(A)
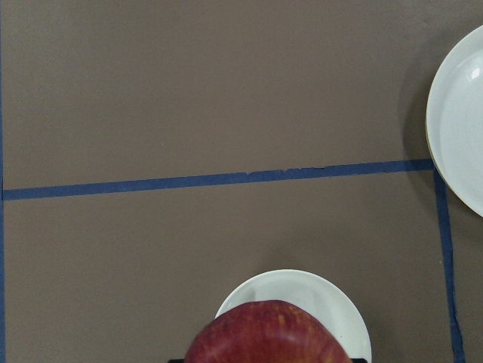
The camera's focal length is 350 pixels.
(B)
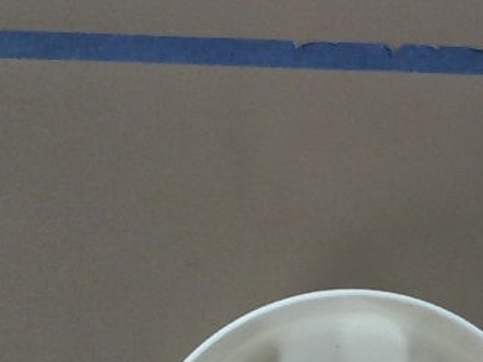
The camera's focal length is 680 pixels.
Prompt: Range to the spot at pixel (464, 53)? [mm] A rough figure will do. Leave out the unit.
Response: 221

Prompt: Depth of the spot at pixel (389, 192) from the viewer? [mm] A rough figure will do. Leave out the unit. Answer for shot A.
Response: 311

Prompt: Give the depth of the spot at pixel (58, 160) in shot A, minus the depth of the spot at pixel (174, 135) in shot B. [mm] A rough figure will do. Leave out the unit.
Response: 105

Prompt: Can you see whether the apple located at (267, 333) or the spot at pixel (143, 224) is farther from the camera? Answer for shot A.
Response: spot at pixel (143, 224)

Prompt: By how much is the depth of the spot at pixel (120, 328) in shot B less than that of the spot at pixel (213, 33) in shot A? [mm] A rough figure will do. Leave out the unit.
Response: 101

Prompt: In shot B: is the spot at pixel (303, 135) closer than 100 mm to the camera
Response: no

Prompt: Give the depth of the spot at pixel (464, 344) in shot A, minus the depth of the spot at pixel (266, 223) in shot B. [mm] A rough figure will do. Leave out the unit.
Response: 76

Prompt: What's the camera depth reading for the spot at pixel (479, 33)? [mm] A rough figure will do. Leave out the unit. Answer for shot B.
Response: 220

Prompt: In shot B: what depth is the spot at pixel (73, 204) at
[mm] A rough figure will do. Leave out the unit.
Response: 235

